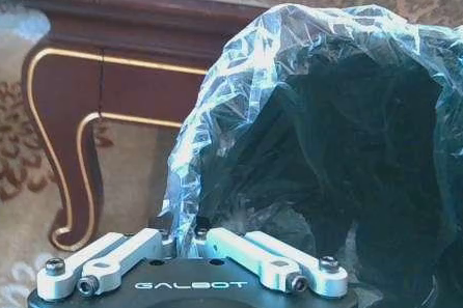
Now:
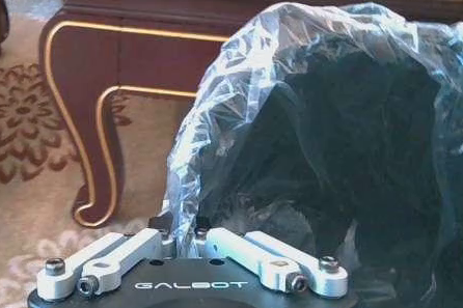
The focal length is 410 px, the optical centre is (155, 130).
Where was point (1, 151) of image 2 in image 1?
out of view
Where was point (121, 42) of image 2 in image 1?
[104, 70]
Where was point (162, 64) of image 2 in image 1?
[143, 94]
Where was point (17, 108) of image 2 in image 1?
out of view
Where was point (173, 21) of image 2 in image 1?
[155, 53]
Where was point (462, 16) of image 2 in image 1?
hidden
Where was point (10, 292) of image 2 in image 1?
out of view
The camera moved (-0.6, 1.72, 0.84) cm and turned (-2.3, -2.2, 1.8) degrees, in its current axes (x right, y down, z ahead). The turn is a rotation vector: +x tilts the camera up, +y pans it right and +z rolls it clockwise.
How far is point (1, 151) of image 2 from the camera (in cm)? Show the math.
In image 1: out of view, so can't triangulate
Depth ≈ 99.3 cm
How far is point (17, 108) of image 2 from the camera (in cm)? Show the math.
In image 1: out of view, so can't triangulate
Depth ≈ 114.8 cm
